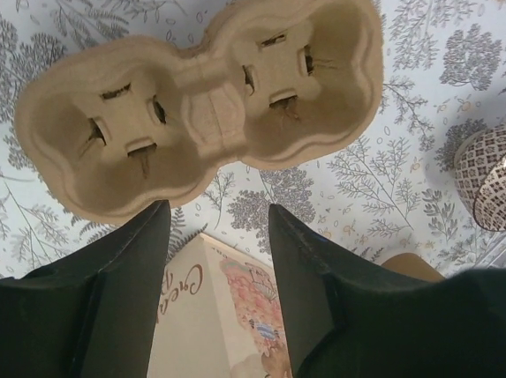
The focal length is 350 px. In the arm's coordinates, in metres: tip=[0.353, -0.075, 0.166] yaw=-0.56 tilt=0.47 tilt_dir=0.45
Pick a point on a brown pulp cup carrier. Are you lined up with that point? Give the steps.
Brown pulp cup carrier: at (131, 124)
Where the gripper would land: (186, 140)
Offset right in the picture ≈ -0.032 m
Offset up in the picture ≈ 0.002 m
Picture right, in the arm's axes = (cos(yaw), sin(yaw)) = (cos(-0.56), sin(-0.56)) = (0.847, -0.531)
Picture up, in the arm's axes = (-sin(yaw), cos(yaw)) = (0.531, 0.847)
Move = offset right × picture right + offset up × picture up = -0.032 × (0.847, -0.531) + 0.002 × (0.531, 0.847) = (-0.026, 0.019) m
New position = tip + move = (0.353, -0.075) + (-0.026, 0.019) = (0.327, -0.056) m
Distance to move = √((-0.026)² + 0.019²) = 0.032 m
Lined up (within 0.02 m)? 0.032 ≥ 0.02, so no
